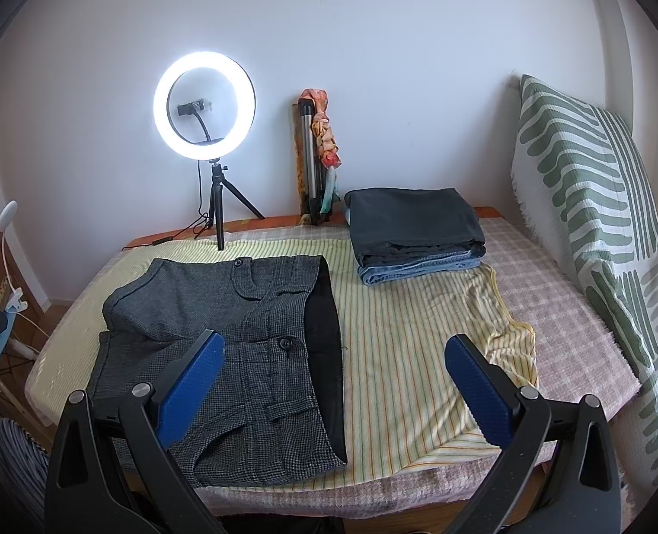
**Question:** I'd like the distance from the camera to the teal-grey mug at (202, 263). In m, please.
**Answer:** Not found.

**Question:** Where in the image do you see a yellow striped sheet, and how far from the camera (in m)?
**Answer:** (400, 344), 0.334 m

